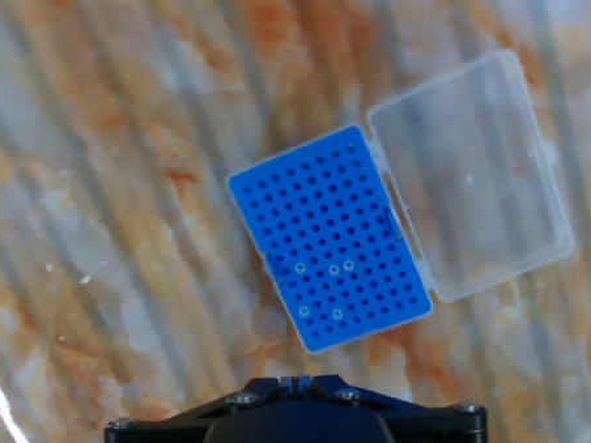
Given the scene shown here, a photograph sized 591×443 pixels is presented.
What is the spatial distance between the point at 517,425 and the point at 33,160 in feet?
1.210

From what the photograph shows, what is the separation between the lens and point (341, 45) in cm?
34.0

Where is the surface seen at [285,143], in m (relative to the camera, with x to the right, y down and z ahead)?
(-0.006, -0.048, 0.361)

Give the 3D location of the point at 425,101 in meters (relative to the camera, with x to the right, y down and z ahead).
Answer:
(0.076, -0.070, 0.347)

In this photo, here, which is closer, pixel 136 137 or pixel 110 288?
pixel 136 137

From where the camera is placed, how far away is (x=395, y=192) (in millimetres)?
365

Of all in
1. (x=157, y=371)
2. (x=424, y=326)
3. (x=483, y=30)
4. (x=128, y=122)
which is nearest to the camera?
(x=483, y=30)

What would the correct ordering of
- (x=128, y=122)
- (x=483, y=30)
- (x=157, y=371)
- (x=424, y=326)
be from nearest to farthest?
1. (x=483, y=30)
2. (x=128, y=122)
3. (x=424, y=326)
4. (x=157, y=371)

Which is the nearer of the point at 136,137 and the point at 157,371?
the point at 136,137

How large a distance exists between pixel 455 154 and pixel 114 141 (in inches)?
8.22

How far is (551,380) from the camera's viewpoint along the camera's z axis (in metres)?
0.398

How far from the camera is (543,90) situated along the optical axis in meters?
0.340

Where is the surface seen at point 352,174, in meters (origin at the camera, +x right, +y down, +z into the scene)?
(0.032, -0.026, 0.330)

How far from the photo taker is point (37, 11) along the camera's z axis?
0.346m

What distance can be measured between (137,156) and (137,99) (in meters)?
0.035

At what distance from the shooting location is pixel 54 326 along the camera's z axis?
41.3cm

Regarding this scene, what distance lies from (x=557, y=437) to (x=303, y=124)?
280mm

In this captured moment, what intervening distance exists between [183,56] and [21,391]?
0.270 m

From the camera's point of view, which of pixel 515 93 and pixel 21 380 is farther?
pixel 21 380

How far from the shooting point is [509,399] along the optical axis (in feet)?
1.327

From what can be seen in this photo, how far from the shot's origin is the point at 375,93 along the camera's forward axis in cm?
34.8

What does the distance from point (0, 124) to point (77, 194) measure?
6.1 cm

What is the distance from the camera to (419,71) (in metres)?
0.342
